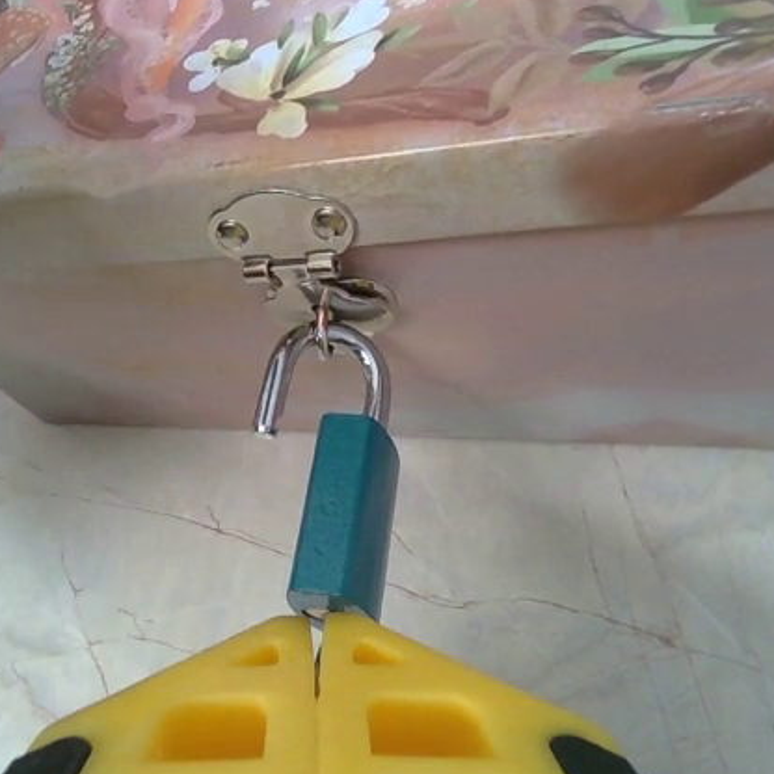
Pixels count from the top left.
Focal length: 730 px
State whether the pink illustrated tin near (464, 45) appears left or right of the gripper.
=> Pretty sure it's right.
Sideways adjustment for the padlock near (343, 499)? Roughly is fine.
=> 3 mm to the right, roughly.
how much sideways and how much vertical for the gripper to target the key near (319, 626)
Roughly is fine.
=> About 0 mm to the right and 6 mm up.
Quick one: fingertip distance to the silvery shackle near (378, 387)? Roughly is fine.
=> Around 43 mm, I'd say.
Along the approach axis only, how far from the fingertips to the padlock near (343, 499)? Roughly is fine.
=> 9 mm more.
